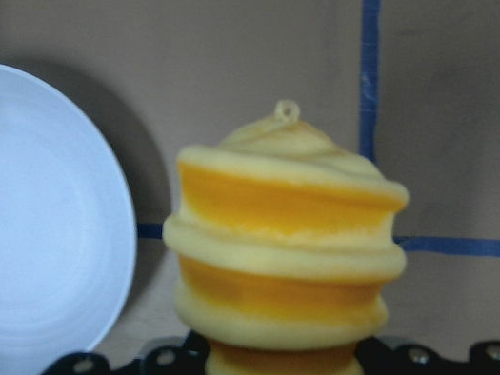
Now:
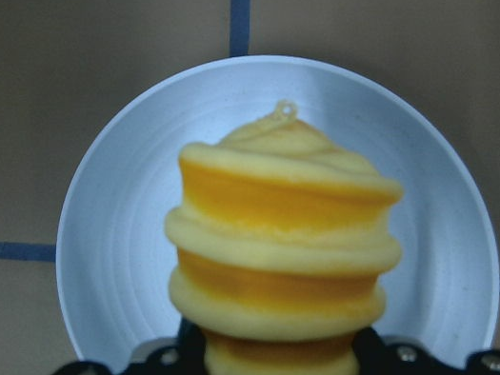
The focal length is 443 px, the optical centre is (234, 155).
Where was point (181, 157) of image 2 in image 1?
moved
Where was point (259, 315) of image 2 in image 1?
moved
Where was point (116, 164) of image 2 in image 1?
out of view
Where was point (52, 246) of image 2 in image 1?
out of view
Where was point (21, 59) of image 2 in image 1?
out of view
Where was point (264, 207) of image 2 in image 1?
moved
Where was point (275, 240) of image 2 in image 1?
moved
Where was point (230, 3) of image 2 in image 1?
out of view
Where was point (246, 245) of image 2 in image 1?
moved
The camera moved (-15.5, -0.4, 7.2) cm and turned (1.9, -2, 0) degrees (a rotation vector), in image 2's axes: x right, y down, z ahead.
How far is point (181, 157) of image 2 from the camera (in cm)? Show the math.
Match in image 1: it moved, so can't triangulate
Depth by eye ≈ 10.9 cm
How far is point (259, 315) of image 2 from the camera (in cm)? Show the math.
Match in image 1: it moved, so can't triangulate
Depth by eye ≈ 9.4 cm
